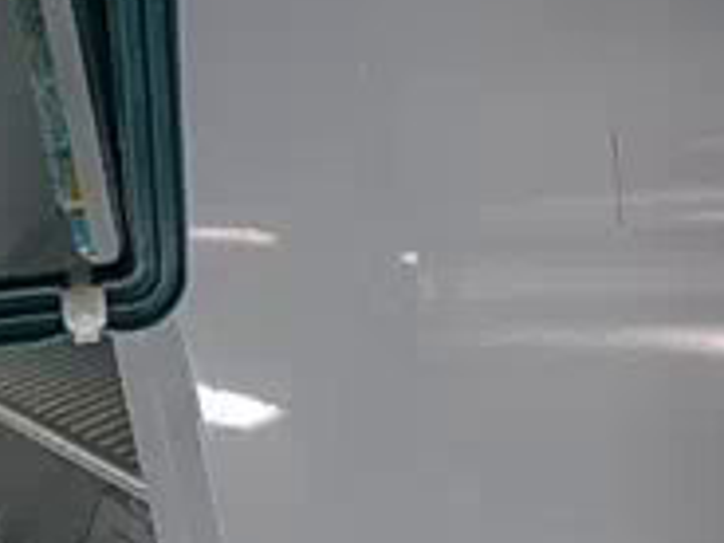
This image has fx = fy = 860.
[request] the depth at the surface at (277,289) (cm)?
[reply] Its depth is about 29.4 cm.
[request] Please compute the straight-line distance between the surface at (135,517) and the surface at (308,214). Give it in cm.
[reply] roughly 48.5 cm
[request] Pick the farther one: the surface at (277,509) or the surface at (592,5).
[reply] Probably the surface at (592,5).
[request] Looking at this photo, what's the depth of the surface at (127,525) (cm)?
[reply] It's about 69.2 cm away.
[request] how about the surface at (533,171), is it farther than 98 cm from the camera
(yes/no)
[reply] No
